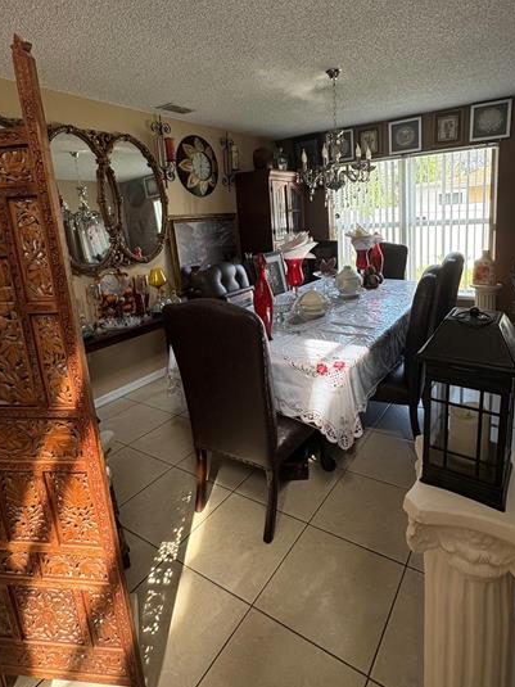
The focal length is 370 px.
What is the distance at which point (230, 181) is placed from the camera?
160 inches

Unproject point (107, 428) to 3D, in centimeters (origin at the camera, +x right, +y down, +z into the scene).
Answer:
(-106, 56, 281)

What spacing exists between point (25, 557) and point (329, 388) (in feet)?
3.63

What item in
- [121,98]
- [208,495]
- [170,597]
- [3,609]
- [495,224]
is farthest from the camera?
[495,224]

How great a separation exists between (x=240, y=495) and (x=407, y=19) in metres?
2.65

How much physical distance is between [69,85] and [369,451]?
3.16 meters

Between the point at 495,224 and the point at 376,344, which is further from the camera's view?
the point at 495,224

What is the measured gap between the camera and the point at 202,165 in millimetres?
3691

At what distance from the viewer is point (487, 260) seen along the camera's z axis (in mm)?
3738

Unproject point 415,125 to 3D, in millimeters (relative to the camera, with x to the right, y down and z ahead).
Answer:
(1765, -2446, 3649)

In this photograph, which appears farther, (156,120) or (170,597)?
(156,120)

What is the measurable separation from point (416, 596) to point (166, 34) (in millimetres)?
2763

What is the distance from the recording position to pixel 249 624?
1.47 m

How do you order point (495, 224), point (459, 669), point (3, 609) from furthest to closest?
point (495, 224), point (3, 609), point (459, 669)

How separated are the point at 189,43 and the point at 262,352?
1.79 meters

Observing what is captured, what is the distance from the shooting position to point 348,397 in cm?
161

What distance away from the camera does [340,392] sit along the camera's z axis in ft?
5.16

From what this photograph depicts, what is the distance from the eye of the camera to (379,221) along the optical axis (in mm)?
4361

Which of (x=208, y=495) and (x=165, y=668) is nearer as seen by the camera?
(x=165, y=668)

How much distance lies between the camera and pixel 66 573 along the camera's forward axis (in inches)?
45.9

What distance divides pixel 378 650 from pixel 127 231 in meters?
3.03

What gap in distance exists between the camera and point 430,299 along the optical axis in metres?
1.85

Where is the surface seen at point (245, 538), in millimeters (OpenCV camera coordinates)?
(-42, 834, 1804)
